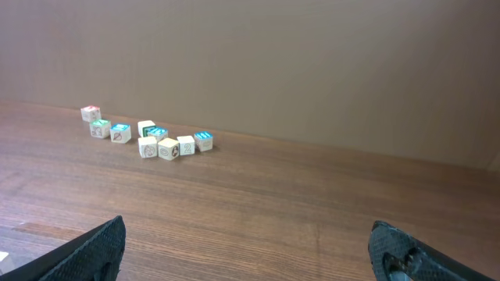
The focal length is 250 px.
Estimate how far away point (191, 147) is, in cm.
51.3
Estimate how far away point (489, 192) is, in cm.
51.2
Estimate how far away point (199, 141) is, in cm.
52.5
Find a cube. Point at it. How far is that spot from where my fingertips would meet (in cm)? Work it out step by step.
Where the fingertips would meet: at (247, 232), depth ~ 9.5 cm
Cube: at (169, 144), depth ~ 48.6 cm
Forward = object depth - fingertip depth = 48.6 - 9.5 = 39.1 cm
Right of the fingertips ~ -15.0 cm
Down from the fingertips ~ -2.5 cm
Total distance = sqrt(forward**2 + right**2 + down**2) = sqrt(39.1**2 + (-15.0)**2 + (-2.5)**2) = 42.0 cm
